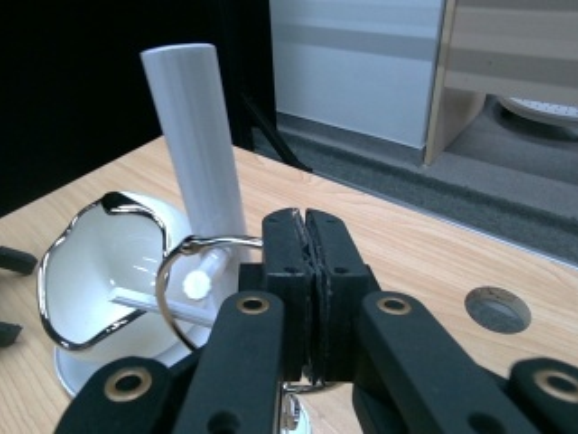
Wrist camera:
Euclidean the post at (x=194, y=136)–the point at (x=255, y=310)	6.2cm
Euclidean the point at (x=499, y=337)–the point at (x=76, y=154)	117.3cm
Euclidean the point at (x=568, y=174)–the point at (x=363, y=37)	88.0cm
